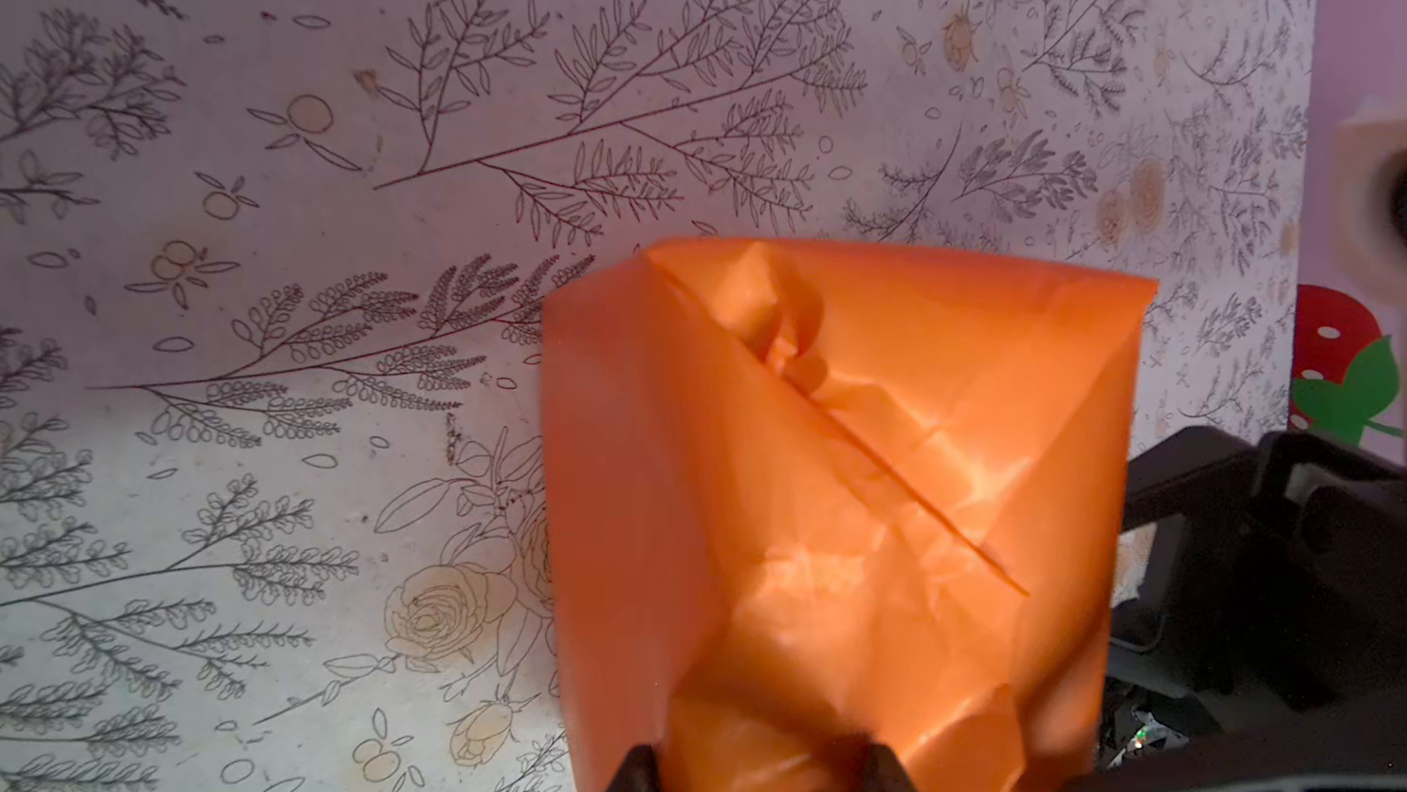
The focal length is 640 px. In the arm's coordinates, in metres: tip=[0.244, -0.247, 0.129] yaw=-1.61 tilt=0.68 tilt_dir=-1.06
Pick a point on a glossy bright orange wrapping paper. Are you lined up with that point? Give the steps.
Glossy bright orange wrapping paper: pixel (834, 428)
Where the gripper would land if lowered vertically: (766, 769)
Offset right in the picture ≈ 0.002 m
Offset up in the picture ≈ 0.049 m
Picture right, in the arm's axes = (cos(yaw), sin(yaw)) = (cos(-1.61), sin(-1.61)) = (-0.039, -0.999)
Picture up, in the arm's axes = (-sin(yaw), cos(yaw)) = (0.999, -0.039)
Move = offset right · picture right + offset up · picture up = 0.002 · (-0.039, -0.999) + 0.049 · (0.999, -0.039) = (0.049, -0.004) m
Target = tip + move = (0.244, -0.247) + (0.049, -0.004) = (0.293, -0.251) m
Length of the move = √(0.049² + (-0.004)²) = 0.049 m
Lined up (within 0.02 m)? 0.049 ≥ 0.02, so no
